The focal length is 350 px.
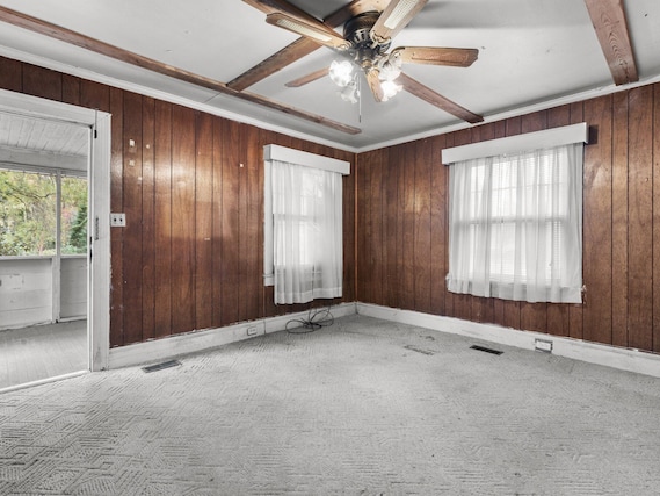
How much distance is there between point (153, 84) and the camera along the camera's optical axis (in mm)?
3009

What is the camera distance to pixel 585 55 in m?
2.58

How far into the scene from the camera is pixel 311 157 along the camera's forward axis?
4.39 metres

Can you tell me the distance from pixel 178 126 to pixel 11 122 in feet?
5.84

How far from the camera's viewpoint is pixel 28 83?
2.50 meters

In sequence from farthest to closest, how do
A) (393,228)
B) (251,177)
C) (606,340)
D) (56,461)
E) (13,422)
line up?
(393,228) > (251,177) > (606,340) > (13,422) > (56,461)

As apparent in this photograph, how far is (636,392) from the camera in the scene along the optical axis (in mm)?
2564

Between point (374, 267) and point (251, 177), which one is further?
point (374, 267)

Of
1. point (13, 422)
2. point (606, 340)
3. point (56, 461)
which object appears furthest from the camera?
point (606, 340)

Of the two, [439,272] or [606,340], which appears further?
[439,272]

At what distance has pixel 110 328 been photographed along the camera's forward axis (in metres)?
2.90

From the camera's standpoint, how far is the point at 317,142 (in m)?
4.65

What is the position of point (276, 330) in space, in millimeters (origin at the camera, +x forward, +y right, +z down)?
(4138, -644, 990)

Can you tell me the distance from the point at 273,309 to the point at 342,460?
2547 millimetres

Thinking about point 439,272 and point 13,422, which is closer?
point 13,422

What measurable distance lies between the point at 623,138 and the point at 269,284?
12.1 feet

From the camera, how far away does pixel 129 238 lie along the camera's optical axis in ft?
9.86

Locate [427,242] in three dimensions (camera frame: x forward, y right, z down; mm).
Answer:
(4353, 1214, -71)

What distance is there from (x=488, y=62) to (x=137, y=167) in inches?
120

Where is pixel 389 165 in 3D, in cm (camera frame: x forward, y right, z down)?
(475, 81, -112)

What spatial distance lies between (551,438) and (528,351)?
1.71m

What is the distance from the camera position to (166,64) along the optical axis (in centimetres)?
267

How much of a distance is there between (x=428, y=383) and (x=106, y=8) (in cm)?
327
